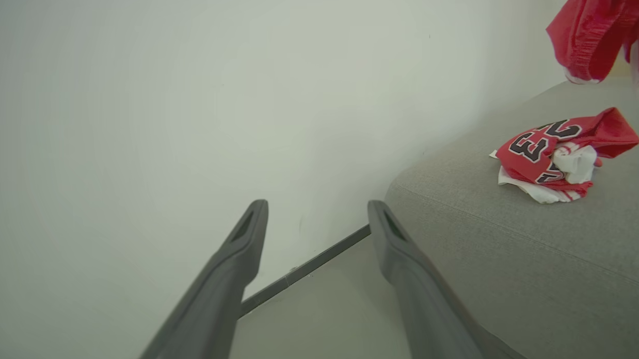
### Which is nearer in depth, point (298, 130) or the jersey at (545, 153)? Tell me briefly.
The nearer one is the jersey at (545, 153).

### Would you say point (263, 344) or point (516, 159) is farther from the camera? Tell me briefly.
Point (263, 344) lies farther out.

### What's the z-distance of point (94, 203) from the camera? A rough figure will do. Tell me briefly.
Looks like 53 centimetres.

### What's the distance to point (482, 60) from the camera position? A rough figure will do. Tell me briefly.
I'd estimate 102 centimetres.

### Out of point (338, 61) and point (413, 223), which is closer in? Tell me briefly.
point (413, 223)

### Please give distance of point (338, 61) from the jersey at (545, 153). A rough figure will do. Tell me briefly.
53 centimetres or so.

### I'd like to know the distance between point (482, 60) and point (263, 344). A rough figure will do. Tell me briefly.
Around 131 centimetres.

### Not the pixel distance, the real one: how far is point (413, 223) from point (94, 203)? A rough figure will do. Tell me briefly.
Around 70 centimetres.

